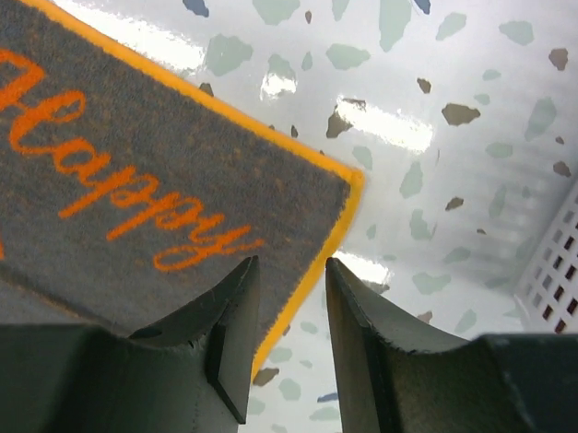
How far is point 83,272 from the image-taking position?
21.9cm

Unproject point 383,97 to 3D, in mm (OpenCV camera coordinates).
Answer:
(48, -61, 185)

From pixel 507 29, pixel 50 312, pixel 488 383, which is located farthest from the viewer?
pixel 50 312

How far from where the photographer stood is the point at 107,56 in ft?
0.605

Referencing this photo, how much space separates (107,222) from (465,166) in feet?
0.663

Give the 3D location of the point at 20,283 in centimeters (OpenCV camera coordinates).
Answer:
(-16.6, 4.1, 22.3)

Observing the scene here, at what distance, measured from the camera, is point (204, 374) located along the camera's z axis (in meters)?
0.060

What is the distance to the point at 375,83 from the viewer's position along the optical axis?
0.183 m

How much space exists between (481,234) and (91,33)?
232 millimetres

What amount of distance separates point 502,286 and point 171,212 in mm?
199

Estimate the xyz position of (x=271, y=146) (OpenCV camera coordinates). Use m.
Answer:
(-0.009, -0.037, 0.194)

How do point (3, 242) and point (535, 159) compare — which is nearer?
point (535, 159)

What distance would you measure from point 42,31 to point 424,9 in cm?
18.8

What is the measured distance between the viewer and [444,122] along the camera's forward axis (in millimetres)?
187

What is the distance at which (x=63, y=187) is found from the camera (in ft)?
0.670

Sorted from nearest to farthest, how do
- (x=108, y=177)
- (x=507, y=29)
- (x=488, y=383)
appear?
(x=488, y=383)
(x=507, y=29)
(x=108, y=177)

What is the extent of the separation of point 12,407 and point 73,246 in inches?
8.38

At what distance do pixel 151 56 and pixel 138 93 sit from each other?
20mm

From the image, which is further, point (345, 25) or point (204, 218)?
point (204, 218)

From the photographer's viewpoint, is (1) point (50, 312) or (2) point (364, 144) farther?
(1) point (50, 312)

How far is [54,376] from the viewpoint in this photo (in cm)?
3.1

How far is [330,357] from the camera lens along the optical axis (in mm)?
231

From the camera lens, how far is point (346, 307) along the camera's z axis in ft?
0.307
